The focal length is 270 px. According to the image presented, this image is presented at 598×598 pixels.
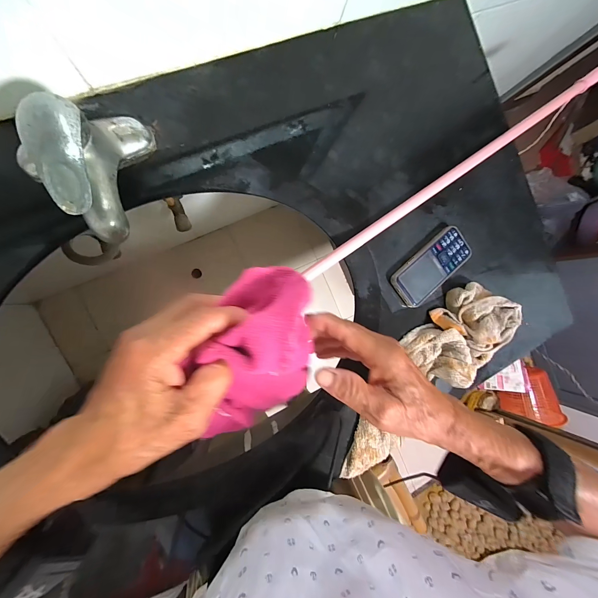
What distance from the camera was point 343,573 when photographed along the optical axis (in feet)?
0.74

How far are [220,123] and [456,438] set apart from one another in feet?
1.35

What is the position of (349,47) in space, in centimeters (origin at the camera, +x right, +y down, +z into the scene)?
(7.0, -34.9, 37.6)

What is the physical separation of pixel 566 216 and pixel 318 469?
6.518ft

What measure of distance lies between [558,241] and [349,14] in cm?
186.6

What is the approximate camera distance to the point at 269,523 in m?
0.26

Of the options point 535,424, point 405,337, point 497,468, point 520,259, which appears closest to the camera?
point 497,468

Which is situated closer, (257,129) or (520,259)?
(257,129)

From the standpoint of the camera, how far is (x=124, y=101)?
316 mm

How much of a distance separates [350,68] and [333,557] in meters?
0.57

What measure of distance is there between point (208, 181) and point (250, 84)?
5.22 inches

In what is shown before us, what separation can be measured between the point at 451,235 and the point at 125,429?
0.45 metres

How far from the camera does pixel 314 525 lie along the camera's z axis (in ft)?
0.85

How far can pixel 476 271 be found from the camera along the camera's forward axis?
439 millimetres

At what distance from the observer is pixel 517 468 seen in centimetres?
20.0

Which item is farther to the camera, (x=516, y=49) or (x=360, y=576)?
(x=516, y=49)

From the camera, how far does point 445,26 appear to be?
395mm

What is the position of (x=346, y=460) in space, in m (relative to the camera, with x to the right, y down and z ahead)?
(0.069, 0.230, 0.386)

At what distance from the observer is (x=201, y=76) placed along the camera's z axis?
13.11 inches

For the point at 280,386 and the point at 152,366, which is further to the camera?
the point at 280,386

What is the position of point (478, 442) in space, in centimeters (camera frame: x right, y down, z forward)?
(13.5, 10.8, 20.3)

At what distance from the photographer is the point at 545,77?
1.04 m

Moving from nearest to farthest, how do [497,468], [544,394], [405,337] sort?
[497,468], [405,337], [544,394]
